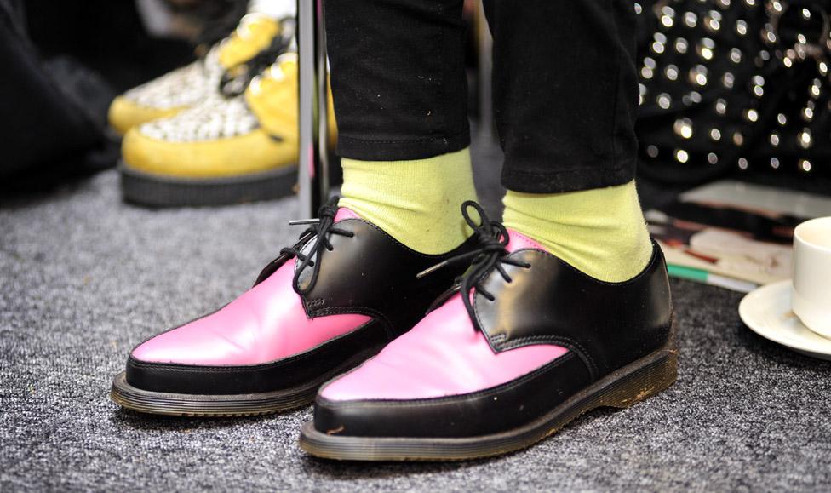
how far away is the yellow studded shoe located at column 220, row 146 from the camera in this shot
128.1 centimetres.
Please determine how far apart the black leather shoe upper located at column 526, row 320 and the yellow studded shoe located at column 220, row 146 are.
59.5 centimetres.
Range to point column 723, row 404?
82.1 centimetres.
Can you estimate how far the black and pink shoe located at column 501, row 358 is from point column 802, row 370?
23.4 centimetres.
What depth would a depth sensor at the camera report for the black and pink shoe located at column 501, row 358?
75.9 centimetres.
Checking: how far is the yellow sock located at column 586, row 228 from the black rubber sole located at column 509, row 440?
13.7 centimetres.
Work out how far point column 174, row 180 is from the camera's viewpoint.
128.0 centimetres.
